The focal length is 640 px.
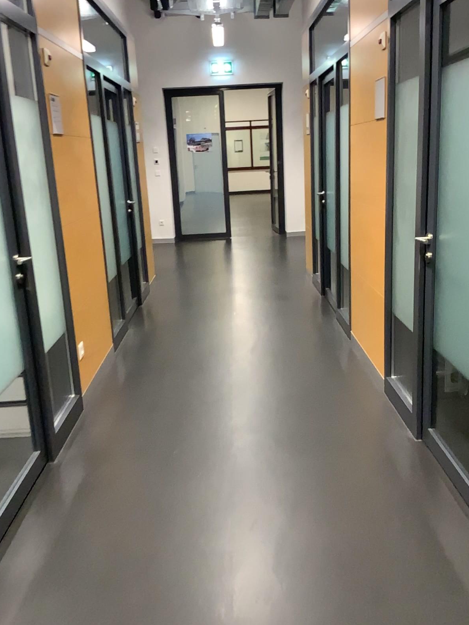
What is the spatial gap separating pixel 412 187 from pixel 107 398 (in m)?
2.18

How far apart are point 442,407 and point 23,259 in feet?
6.83

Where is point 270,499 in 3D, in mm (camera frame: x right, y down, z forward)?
(150, 783, 2672)

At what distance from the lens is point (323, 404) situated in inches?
143

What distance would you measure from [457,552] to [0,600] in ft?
5.19

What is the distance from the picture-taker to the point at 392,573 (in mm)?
2173

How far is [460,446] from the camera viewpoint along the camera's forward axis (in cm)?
292

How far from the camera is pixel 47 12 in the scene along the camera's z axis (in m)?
3.70

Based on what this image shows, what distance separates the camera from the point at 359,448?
3.06m

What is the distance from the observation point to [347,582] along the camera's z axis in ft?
7.03

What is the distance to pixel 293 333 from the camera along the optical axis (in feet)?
16.4

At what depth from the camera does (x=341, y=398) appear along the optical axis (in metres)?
3.70

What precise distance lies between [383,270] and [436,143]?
1.02 m

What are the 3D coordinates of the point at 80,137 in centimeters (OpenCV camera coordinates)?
(-98, -111, 404)

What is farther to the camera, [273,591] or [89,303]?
[89,303]

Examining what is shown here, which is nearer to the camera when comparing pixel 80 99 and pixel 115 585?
pixel 115 585

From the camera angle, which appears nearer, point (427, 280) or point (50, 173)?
point (427, 280)

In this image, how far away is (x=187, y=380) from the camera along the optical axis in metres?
4.14

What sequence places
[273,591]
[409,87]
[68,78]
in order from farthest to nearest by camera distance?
1. [68,78]
2. [409,87]
3. [273,591]

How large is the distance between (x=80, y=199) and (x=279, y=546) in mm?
2523

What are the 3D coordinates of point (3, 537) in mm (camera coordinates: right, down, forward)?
(-895, 874, 2495)

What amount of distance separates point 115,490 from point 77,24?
3.01 metres

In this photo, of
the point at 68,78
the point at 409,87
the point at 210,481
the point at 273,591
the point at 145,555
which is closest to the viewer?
the point at 273,591
